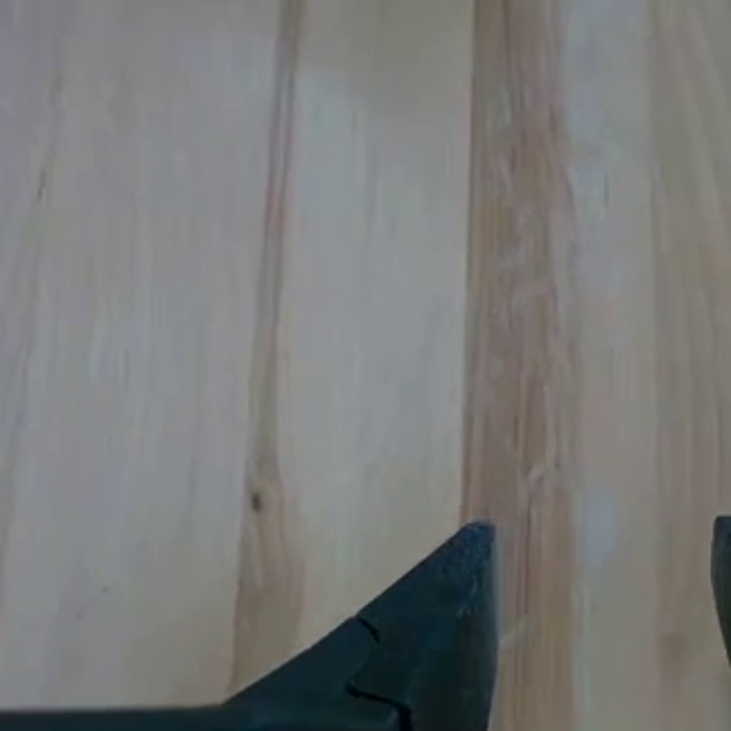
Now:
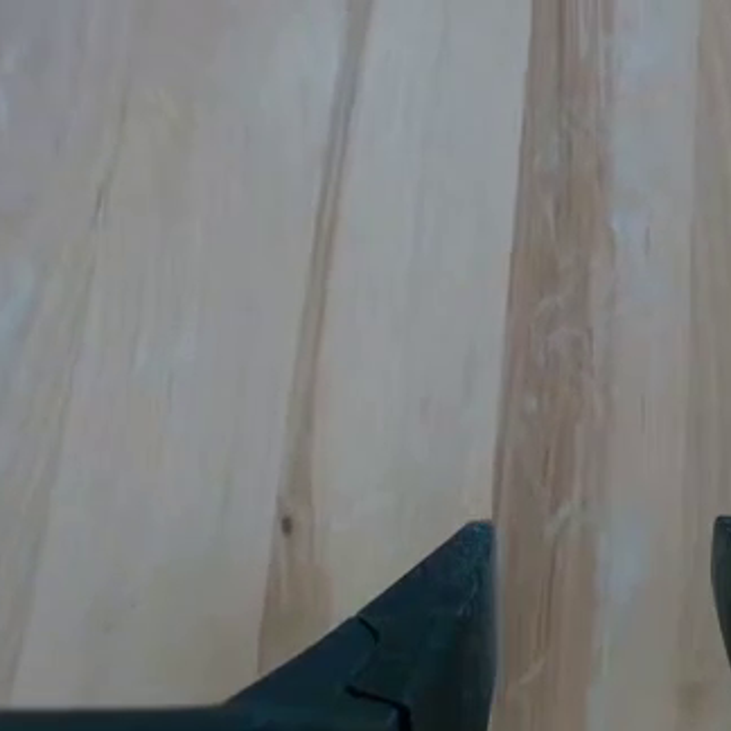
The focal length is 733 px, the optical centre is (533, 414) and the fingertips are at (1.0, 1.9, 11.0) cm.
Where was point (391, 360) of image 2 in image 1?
[351, 332]
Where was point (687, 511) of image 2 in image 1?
[661, 464]
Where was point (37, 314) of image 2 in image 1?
out of view
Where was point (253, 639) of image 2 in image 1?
[228, 621]
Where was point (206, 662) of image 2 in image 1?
[181, 648]
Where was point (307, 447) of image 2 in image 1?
[271, 423]
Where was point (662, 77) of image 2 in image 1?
[611, 23]
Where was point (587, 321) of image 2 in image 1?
[550, 278]
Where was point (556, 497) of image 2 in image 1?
[528, 459]
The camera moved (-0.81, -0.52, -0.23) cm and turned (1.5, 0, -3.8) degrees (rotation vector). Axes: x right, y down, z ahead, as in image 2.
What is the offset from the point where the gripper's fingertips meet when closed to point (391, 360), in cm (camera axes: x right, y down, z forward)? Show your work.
In image 1: (351, 332)
Lens distortion: small
With the camera's turn undone = (351, 332) rotated by (-1.5, 0, 3.8) degrees = (357, 340)
Disparity in x = 357 − 391 = -34 px
Pixels from centre = 357 − 533 = -176 px
Depth = (focal length × move right − pixels from centre × move ahead) / disparity = (733 × (-0.81) − (-176) × (-0.23)) / (-34) = (-593.73 − 40.48) / (-34) = -634.21 / (-34) = 18.7 cm
Right of the camera = (x − centre x) × depth / focal length = (391 − 533) × 18.7 / 733 = -3.6 cm
Down from the camera = (y − centre y) × depth / focal length = (360 − 414) × 18.7 / 733 = -1.4 cm
Offset = (right, down, depth) − fingertips = (-3.6, -1.4, 18.7) − (1.0, 1.9, 11.0) = (-4.6, -3.3, 7.7) cm
Between the fingers? no
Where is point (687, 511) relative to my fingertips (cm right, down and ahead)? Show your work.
In image 1: (661, 464)
Lens distortion: small
With the camera's turn undone = (661, 464) rotated by (-1.5, 0, 3.8) degrees = (657, 492)
Disparity in x = 657 − 687 = -30 px
Pixels from centre = 657 − 533 = 124 px
Depth = (focal length × move right − pixels from centre × move ahead) / disparity = (733 × (-0.81) − 124 × (-0.23)) / (-30) = (-593.73 − (-28.52)) / (-30) = -565.21 / (-30) = 18.8 cm
Right of the camera = (x − centre x) × depth / focal length = (687 − 533) × 18.8 / 733 = 3.9 cm
Down from the camera = (y − centre y) × depth / focal length = (511 − 414) × 18.8 / 733 = 2.5 cm
Offset = (right, down, depth) − fingertips = (3.9, 2.5, 18.8) − (1.0, 1.9, 11.0) = (2.9, 0.6, 7.8) cm
Between the fingers? no
